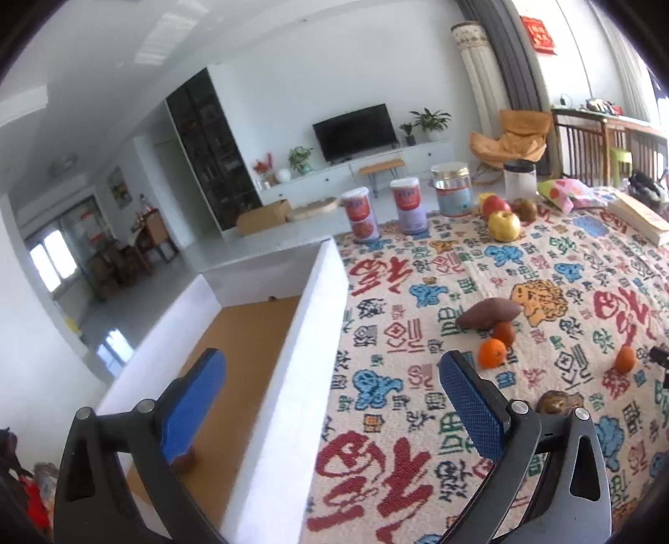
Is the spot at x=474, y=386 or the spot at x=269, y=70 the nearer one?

the spot at x=474, y=386

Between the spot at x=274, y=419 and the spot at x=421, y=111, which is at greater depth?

the spot at x=421, y=111

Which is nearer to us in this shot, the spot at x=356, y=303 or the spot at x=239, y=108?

the spot at x=356, y=303

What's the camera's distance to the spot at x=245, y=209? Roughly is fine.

~3.2 m

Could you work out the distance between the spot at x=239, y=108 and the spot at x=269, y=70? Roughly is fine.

~0.6 m

